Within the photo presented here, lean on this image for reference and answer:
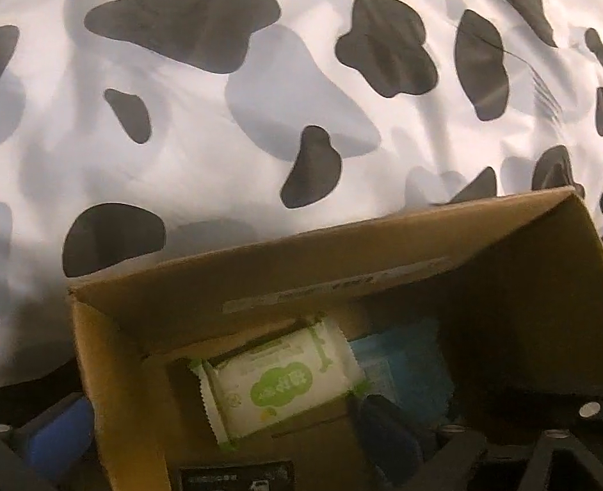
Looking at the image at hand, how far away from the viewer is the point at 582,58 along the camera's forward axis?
0.311 meters

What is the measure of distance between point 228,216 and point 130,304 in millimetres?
63

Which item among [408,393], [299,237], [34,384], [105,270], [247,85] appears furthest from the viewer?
[408,393]

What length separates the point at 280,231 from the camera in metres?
0.235

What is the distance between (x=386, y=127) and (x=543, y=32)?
0.177m

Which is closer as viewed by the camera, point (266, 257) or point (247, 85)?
point (266, 257)

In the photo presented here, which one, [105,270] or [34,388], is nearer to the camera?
[105,270]

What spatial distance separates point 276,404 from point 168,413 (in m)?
0.071

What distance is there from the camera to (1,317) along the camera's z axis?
208 mm

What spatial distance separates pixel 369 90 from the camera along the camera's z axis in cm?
25.3

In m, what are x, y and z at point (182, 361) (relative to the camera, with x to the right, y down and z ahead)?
(-0.078, 0.077, 0.300)

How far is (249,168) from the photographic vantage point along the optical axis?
0.227 meters

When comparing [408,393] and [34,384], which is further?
[408,393]

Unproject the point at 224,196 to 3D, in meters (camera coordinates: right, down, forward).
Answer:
(-0.036, -0.023, 0.223)

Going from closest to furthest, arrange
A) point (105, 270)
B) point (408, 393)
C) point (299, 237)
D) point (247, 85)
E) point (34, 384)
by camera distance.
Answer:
point (299, 237)
point (105, 270)
point (247, 85)
point (34, 384)
point (408, 393)

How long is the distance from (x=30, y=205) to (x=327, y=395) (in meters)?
0.219

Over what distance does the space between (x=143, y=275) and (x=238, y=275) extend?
0.043 metres

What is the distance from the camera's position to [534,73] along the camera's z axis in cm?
28.5

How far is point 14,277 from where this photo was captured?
19.6cm

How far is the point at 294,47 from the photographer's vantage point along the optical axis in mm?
246

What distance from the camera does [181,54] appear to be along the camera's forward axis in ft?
0.742

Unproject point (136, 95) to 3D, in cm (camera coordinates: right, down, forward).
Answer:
(-7.8, -7.4, 21.3)

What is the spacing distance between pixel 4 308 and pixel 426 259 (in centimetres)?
22.5
